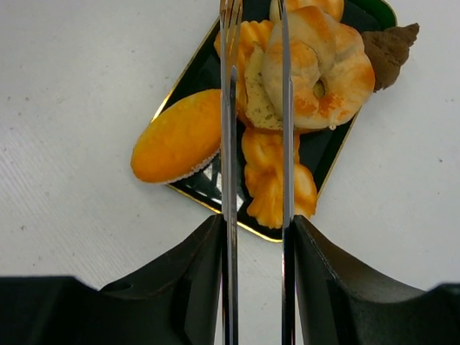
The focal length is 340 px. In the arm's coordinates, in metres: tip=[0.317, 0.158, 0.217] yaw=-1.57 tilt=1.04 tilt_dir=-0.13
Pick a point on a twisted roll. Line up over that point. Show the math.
Twisted roll: at (318, 71)
Where the gripper would land: (214, 215)
Error right in the picture ≈ 0.079 m
Error up in the picture ≈ 0.122 m
Picture right, in the arm's axes = (cos(yaw), sin(yaw)) = (cos(-1.57), sin(-1.57)) = (0.001, -1.000)
Picture up, in the arm's axes = (-sin(yaw), cos(yaw)) = (1.000, 0.001)
Move = error right × picture right + error up × picture up = 0.079 × (0.001, -1.000) + 0.122 × (1.000, 0.001) = (0.122, -0.079) m
Target = tip + move = (0.317, 0.158) + (0.122, -0.079) = (0.439, 0.079) m
Distance to move = √(0.122² + (-0.079)²) = 0.145 m
Lined up before the move (within 0.02 m)? 0.145 ≥ 0.02, so no
